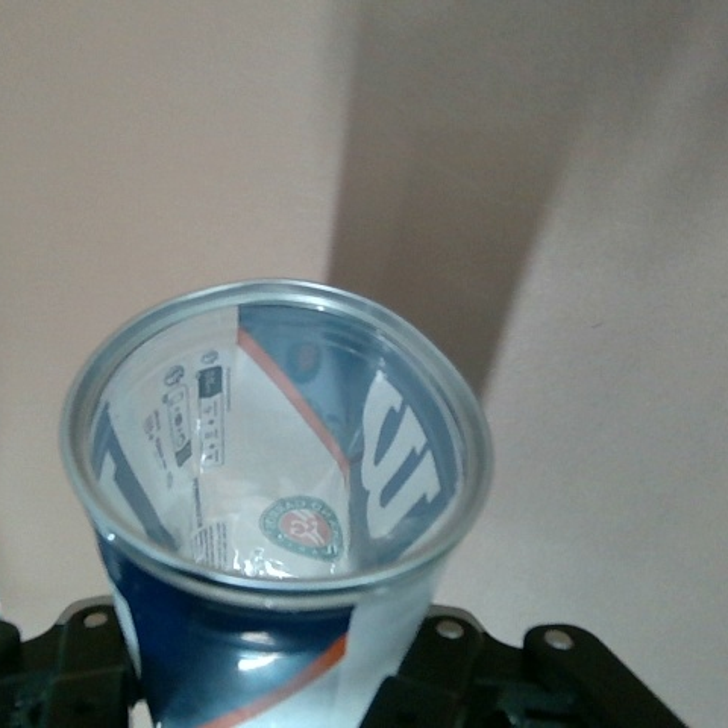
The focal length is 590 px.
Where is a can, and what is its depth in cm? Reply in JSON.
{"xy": [276, 451], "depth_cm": 14.6}
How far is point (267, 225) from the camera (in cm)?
23.5
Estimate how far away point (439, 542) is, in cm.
9.6
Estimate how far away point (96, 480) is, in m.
0.096
